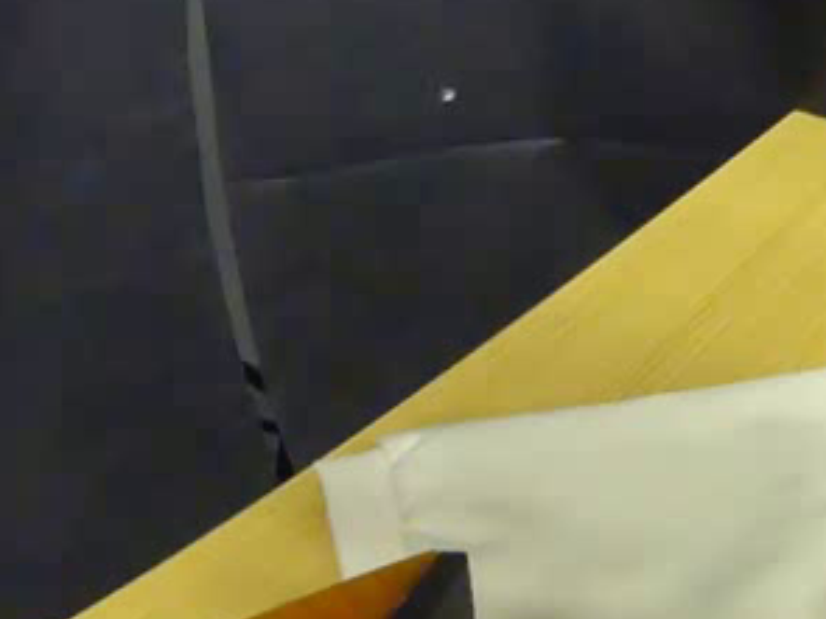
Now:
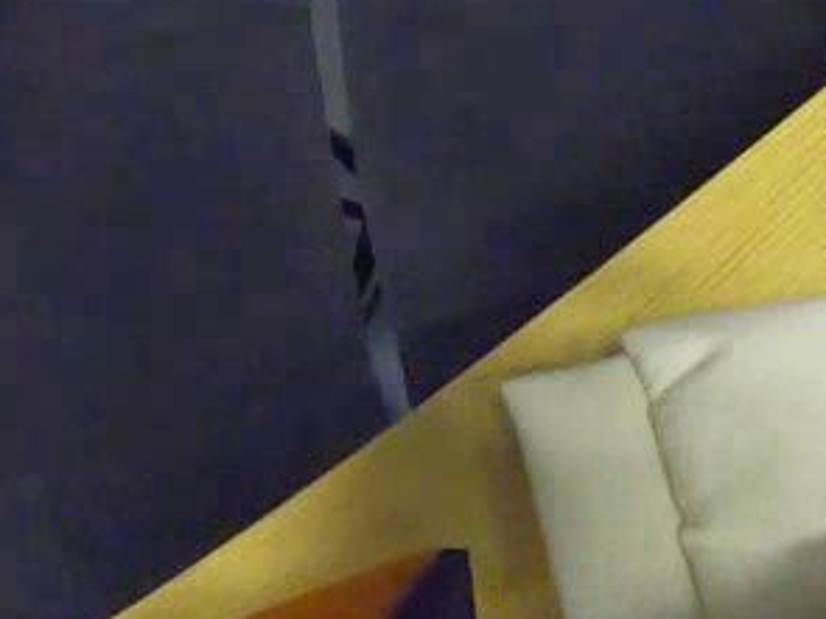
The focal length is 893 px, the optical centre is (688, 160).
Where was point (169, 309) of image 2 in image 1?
[128, 497]
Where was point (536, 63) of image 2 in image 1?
[393, 292]
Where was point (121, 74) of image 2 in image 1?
[80, 313]
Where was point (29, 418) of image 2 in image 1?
[20, 587]
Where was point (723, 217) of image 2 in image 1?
[474, 384]
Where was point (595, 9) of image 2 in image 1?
[433, 247]
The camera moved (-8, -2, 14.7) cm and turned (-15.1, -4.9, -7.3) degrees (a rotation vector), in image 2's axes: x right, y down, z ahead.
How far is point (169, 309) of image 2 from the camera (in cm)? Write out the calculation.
Match in image 1: (128, 497)
Lens distortion: too large to triangulate
Estimated depth ≈ 47.9 cm
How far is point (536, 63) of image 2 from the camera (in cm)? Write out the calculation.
Match in image 1: (393, 292)
Lens distortion: too large to triangulate
Estimated depth ≈ 54.4 cm
